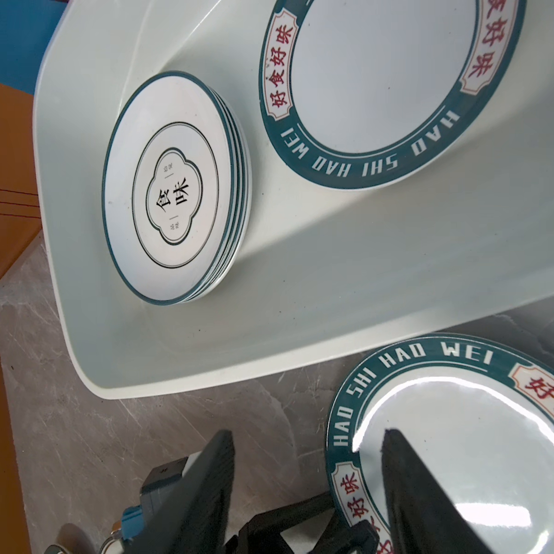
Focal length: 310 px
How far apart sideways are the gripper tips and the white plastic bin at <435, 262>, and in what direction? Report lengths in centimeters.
8.8 to the right
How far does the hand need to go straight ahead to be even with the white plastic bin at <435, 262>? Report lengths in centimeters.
12.4
